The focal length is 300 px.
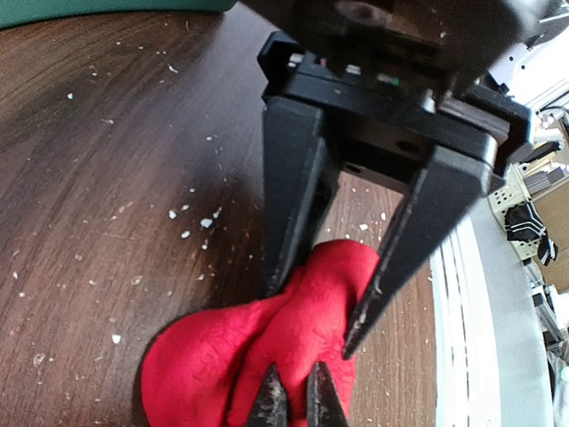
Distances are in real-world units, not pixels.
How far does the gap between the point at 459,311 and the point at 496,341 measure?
0.338 ft

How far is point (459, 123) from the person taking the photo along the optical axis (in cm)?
7.8

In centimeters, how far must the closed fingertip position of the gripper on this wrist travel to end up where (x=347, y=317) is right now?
2.7

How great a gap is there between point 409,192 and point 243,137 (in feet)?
0.34

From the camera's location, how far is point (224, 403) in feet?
0.27

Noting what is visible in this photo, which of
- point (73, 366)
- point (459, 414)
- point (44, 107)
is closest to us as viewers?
point (73, 366)

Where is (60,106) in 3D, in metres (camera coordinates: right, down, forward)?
(-0.103, -0.051, 0.098)

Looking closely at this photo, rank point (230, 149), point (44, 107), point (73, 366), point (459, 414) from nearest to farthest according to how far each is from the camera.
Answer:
point (73, 366) < point (44, 107) < point (230, 149) < point (459, 414)

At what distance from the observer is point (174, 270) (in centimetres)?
10.6

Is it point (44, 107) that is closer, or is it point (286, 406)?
point (286, 406)

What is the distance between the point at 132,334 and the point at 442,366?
0.20 metres

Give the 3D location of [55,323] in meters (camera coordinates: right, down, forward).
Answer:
(-0.075, 0.032, 0.070)

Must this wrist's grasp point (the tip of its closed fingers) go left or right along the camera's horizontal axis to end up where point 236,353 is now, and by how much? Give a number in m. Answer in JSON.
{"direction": "left", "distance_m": 0.019}

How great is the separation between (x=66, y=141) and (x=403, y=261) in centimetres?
13.4

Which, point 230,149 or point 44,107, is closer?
point 44,107

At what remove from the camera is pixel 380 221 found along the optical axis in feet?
0.70

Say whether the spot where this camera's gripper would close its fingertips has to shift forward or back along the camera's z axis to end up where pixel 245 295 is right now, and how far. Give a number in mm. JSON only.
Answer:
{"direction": "forward", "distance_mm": 27}

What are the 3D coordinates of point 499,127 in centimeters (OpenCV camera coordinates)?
(6.7, -3.1, 7.8)

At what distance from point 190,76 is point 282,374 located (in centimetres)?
16.3

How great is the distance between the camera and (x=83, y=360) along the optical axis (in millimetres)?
71

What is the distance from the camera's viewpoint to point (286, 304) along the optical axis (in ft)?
0.32

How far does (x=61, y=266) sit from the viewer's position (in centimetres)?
7.9

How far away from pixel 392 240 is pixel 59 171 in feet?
0.40

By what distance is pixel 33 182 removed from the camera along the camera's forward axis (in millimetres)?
81

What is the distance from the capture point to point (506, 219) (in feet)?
1.65

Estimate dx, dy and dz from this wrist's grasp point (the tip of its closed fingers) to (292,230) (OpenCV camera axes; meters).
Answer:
(-0.001, -0.049, 0.004)

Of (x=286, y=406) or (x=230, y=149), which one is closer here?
(x=286, y=406)
